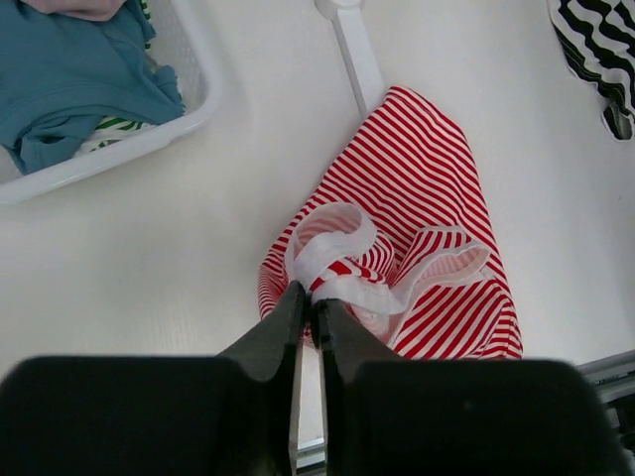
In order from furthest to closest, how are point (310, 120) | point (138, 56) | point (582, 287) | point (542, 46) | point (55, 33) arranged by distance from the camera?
point (542, 46) > point (582, 287) > point (310, 120) > point (138, 56) > point (55, 33)

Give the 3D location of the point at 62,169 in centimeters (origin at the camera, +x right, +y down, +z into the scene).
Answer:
(-19.4, -5.5, 28.9)

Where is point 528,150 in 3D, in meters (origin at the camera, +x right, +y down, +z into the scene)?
(0.262, -0.114, 0.479)

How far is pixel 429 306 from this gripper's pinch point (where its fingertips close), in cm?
27.4

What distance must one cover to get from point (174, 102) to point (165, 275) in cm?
17.1

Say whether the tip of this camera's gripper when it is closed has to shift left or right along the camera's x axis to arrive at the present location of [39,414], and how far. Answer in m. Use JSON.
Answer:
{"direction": "left", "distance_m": 0.021}

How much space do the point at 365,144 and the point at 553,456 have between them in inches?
16.16

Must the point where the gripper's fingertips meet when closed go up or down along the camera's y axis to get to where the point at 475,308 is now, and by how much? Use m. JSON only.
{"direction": "down", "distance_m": 0.050}

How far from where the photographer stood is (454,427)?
3.2 centimetres

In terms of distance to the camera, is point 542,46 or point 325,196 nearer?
point 325,196

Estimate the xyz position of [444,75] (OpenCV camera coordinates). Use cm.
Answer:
(15.4, -20.5, 47.4)

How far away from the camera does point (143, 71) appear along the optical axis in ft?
1.212

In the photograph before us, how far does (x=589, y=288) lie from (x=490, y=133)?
0.225 m

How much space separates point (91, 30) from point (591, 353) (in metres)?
0.626

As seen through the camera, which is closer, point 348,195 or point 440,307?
point 440,307

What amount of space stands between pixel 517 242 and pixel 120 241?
1.454ft

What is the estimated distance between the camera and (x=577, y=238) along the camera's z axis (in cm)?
47.4

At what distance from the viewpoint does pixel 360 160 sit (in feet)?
1.386

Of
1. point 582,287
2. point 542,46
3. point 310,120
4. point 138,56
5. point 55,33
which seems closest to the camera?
point 55,33

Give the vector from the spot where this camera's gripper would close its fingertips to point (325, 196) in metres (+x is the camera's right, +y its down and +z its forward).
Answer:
(0.009, -0.068, 0.272)

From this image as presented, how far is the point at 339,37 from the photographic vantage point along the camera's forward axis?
1.475 feet

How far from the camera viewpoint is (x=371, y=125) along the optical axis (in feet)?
1.370

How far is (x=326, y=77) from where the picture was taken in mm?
448

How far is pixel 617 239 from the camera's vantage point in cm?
48.3

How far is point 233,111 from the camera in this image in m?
0.425

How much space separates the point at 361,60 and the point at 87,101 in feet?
0.934

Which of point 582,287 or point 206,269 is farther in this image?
point 582,287
